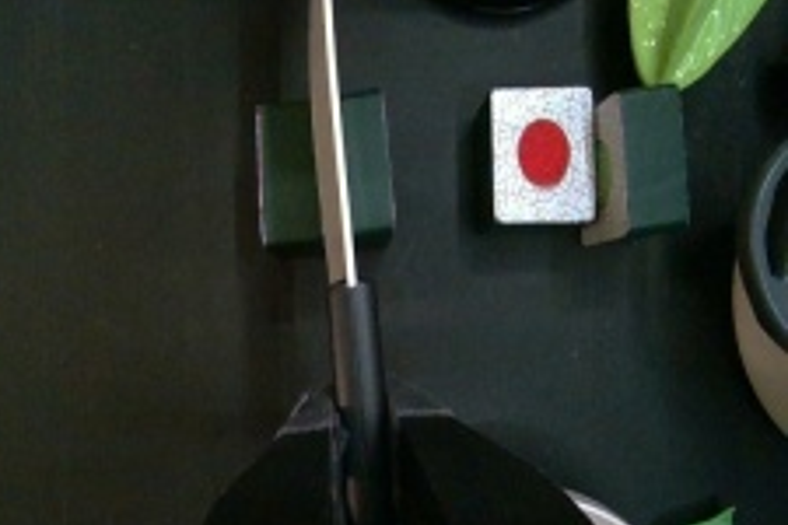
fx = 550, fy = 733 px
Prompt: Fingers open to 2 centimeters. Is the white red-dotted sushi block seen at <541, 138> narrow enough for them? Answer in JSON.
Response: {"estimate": false}

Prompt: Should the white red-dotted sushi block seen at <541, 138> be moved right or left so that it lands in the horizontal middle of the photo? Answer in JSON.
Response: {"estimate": "left"}

